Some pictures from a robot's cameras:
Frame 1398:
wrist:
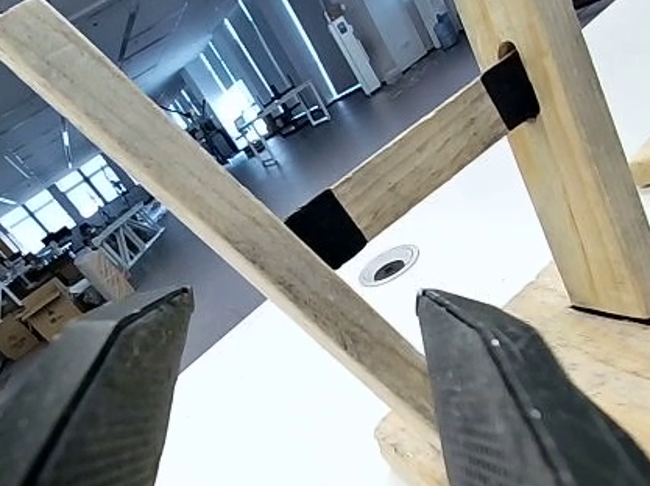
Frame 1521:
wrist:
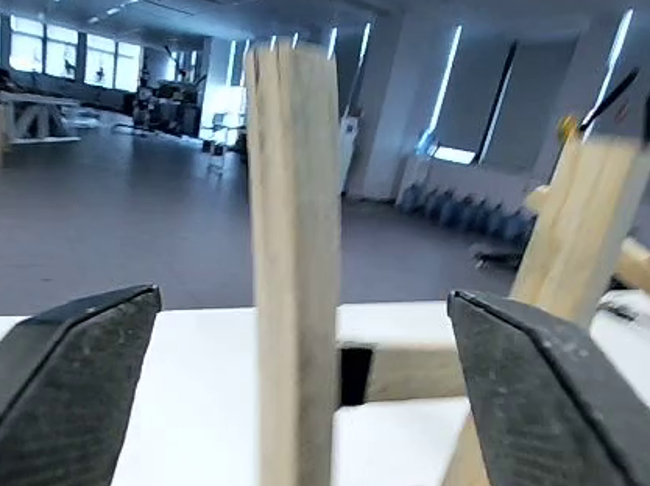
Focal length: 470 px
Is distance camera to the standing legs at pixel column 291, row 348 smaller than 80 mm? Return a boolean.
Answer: false
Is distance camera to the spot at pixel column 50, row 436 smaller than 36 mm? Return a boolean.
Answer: false
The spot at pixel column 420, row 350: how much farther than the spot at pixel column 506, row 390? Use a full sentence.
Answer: Measured from the camera, the spot at pixel column 420, row 350 sits behind the spot at pixel column 506, row 390 by 116 mm.
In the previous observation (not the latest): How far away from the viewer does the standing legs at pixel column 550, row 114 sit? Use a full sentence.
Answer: The estimated depth of the standing legs at pixel column 550, row 114 from the camera is 175 mm.
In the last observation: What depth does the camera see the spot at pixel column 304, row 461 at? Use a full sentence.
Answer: The camera is separated from the spot at pixel column 304, row 461 by 155 mm.
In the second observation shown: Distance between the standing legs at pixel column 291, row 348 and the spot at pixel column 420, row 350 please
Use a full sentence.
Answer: The spot at pixel column 420, row 350 lies at a distance from the standing legs at pixel column 291, row 348 of about 66 mm.
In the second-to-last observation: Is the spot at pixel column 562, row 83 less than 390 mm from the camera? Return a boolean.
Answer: true
